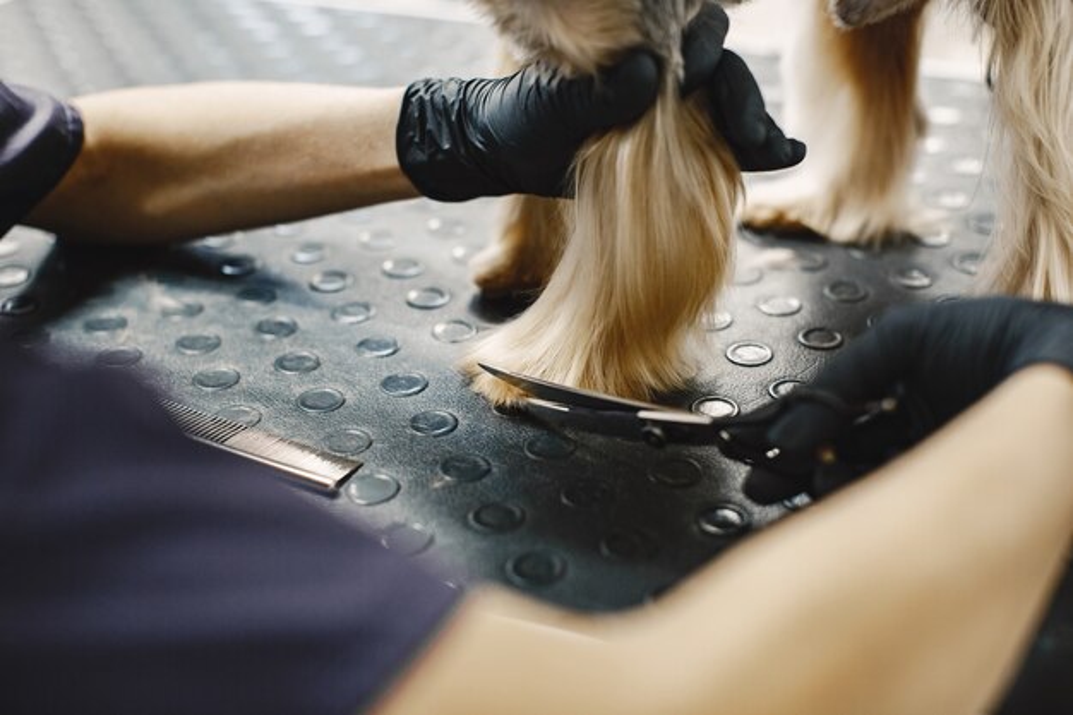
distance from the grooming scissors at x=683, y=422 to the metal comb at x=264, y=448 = 0.181 meters
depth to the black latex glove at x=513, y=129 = 0.768 meters
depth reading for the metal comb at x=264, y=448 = 0.738 meters
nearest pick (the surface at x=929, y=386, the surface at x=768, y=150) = the surface at x=929, y=386
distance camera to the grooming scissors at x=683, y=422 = 0.680 meters
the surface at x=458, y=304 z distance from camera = 0.872 meters
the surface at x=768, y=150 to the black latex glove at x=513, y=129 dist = 0.111 meters
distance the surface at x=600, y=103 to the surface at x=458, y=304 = 0.182 meters
